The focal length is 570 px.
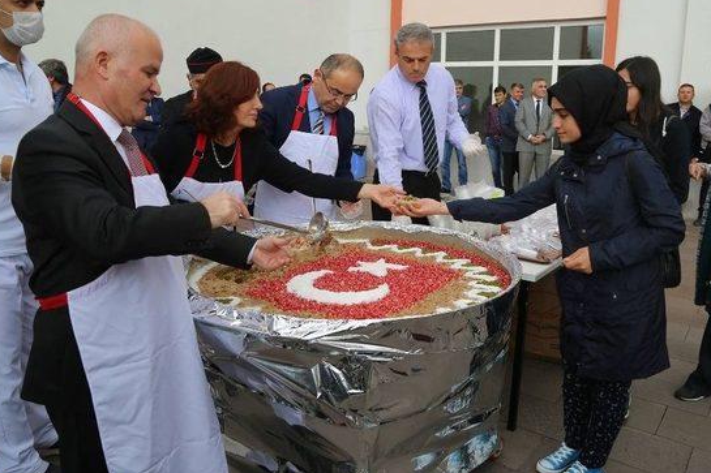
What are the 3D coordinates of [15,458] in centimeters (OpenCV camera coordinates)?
(-143, 93, 246)

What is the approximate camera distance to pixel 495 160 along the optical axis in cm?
1026

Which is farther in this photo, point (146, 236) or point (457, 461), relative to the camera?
point (457, 461)

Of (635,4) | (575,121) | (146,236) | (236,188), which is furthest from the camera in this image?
(635,4)

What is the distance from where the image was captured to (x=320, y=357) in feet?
5.82

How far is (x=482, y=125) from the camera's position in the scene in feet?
37.4

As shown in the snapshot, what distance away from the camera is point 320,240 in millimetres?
2786

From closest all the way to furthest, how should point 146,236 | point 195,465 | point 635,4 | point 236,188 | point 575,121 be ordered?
1. point 146,236
2. point 195,465
3. point 575,121
4. point 236,188
5. point 635,4

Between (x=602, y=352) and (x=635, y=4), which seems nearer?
(x=602, y=352)

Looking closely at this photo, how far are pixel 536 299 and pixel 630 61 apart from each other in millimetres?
1510

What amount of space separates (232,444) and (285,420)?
1.26ft

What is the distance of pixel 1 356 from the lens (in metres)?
2.39

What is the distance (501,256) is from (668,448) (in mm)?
1308

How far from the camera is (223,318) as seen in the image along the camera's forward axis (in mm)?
1869

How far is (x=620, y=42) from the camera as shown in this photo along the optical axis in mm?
8803

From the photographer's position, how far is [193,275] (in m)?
2.49

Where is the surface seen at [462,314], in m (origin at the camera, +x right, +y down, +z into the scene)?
(0.35, 0.26, 1.85)

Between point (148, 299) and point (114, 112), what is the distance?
0.50m

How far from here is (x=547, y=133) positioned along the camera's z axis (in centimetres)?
910

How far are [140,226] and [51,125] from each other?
0.38 meters

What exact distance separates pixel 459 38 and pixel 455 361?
10.2 meters

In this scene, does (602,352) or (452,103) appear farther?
(452,103)

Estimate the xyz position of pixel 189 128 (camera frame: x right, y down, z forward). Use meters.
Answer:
(-0.73, -0.48, 2.52)
